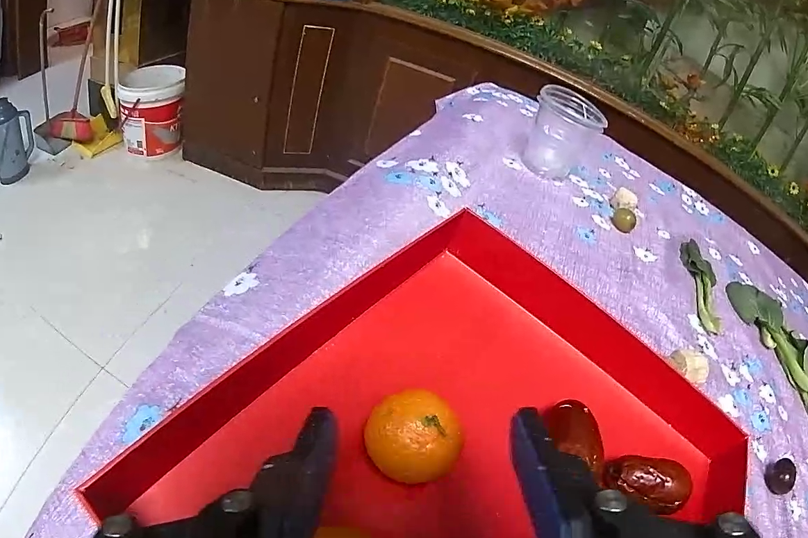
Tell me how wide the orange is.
Somewhere near 35 millimetres.
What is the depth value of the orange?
Estimated at 144 millimetres.
